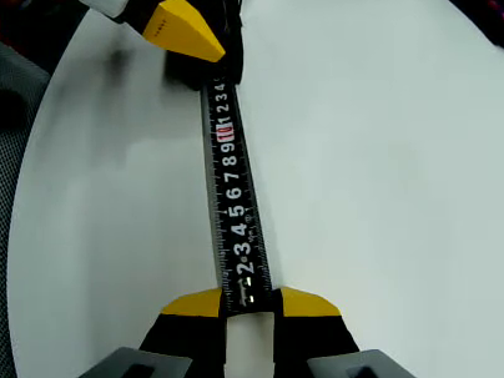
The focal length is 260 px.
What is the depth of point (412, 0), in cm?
24.9
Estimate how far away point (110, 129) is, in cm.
18.7
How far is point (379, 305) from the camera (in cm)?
11.6
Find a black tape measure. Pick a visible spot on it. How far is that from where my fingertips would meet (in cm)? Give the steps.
Where the fingertips would meet: pixel (258, 279), depth ~ 12.5 cm
Black tape measure: pixel (241, 255), depth ~ 11.4 cm
Forward = object depth - fingertip depth = 11.4 - 12.5 = -1.1 cm
Right of the fingertips ~ -0.8 cm
Down from the fingertips ~ -1.8 cm
Total distance = sqrt(forward**2 + right**2 + down**2) = sqrt((-1.1)**2 + (-0.8)**2 + (-1.8)**2) = 2.3 cm
